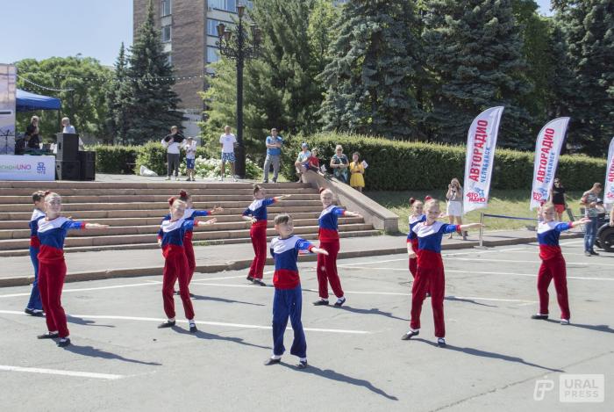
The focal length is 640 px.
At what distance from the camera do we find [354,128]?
35.0m

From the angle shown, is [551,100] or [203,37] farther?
[203,37]

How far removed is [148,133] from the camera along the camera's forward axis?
52625 millimetres

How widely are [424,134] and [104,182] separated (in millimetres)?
21421

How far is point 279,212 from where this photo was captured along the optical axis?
66.6 feet

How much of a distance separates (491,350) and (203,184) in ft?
49.2

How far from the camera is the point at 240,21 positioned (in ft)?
80.1

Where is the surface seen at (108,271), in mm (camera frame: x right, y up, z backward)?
(-3821, -1248, -12328)

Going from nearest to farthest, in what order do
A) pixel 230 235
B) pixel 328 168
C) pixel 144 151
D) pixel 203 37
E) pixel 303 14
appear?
pixel 230 235, pixel 328 168, pixel 144 151, pixel 303 14, pixel 203 37

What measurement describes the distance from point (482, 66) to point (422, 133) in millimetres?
5316

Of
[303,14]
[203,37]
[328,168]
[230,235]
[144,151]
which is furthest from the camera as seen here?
[203,37]

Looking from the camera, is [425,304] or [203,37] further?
[203,37]

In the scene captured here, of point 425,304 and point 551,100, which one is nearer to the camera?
point 425,304

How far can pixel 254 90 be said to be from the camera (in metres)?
38.4

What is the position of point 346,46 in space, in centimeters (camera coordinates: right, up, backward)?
(214, 876, -3519)

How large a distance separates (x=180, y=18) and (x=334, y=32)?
116ft

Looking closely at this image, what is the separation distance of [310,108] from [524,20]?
17563mm

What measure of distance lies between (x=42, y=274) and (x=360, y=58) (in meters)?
30.1

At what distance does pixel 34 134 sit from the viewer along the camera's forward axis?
22.6 metres

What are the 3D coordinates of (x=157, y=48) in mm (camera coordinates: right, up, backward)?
(-12717, 13350, -54500)

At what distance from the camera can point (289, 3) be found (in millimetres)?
39719

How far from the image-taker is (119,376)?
6098mm

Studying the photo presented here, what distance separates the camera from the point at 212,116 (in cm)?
4156
